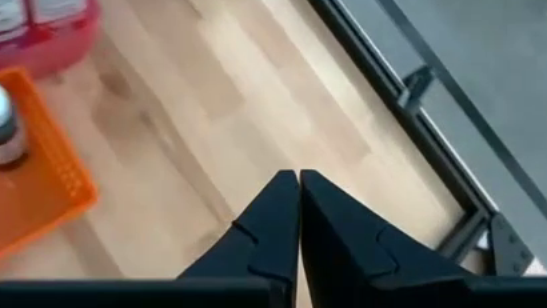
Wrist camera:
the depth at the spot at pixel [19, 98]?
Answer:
30.6 cm, roughly.
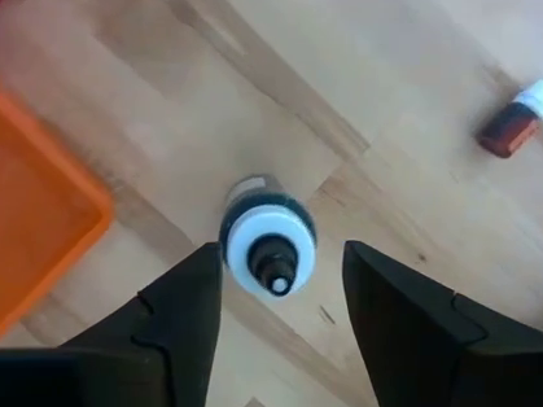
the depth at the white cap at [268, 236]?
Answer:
12.3 cm, roughly.
